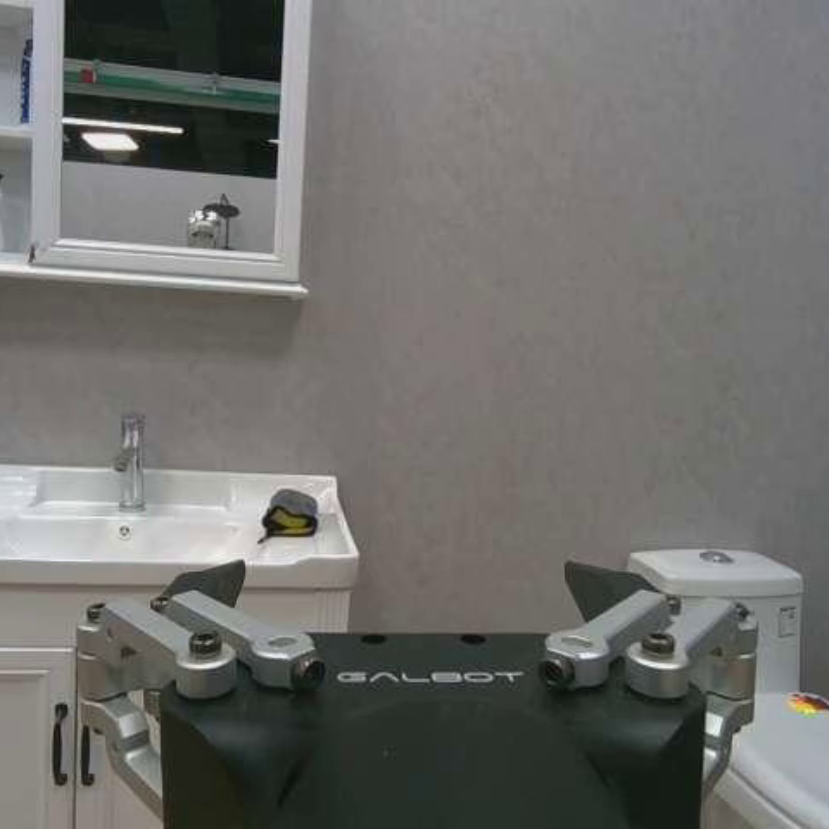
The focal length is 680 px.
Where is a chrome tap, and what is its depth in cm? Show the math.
Position in the image: (130, 458)
Opposite edges: (129, 413), (129, 510)
Size in the image = 510 - 413 = 97 px
True size ≈ 19.1 cm
Depth = focal length × true size / size in the image = 680 × 19.1 / 97 = 133.9 cm
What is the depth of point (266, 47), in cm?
122.8
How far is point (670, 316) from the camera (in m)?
1.484
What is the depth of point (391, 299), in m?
1.407
